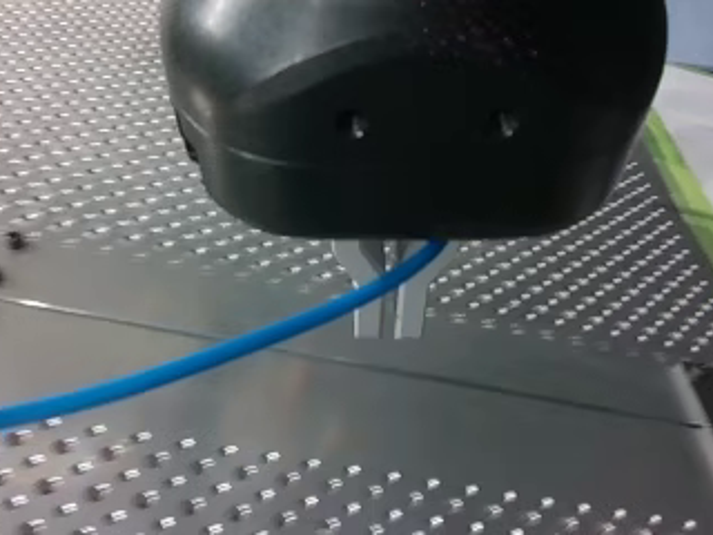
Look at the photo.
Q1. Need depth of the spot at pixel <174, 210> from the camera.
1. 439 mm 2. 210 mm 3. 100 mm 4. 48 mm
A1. 1

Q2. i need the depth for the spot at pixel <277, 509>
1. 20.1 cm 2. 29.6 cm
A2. 2

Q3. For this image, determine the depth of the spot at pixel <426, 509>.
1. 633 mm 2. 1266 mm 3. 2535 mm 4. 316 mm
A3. 4

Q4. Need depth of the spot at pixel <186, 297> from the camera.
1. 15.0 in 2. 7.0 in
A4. 1

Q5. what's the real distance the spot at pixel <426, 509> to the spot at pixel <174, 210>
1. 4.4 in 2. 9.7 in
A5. 2

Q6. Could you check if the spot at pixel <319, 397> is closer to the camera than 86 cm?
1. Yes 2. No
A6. 1

